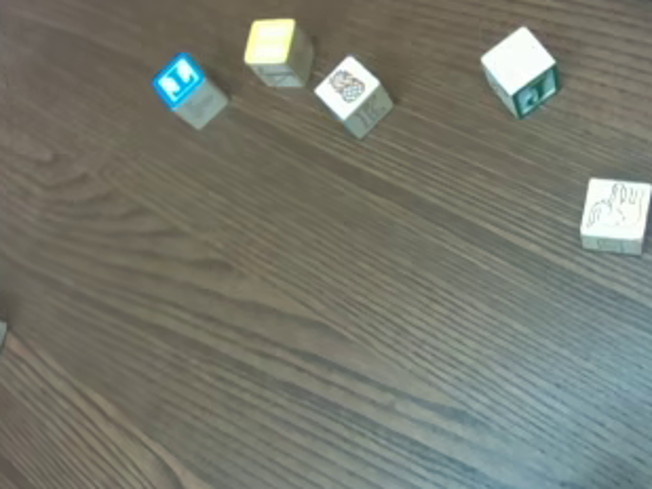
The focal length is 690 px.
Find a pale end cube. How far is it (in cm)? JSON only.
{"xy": [518, 64], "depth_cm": 36.7}
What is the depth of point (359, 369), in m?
0.39
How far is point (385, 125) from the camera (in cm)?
41.9
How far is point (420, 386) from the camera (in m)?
0.38
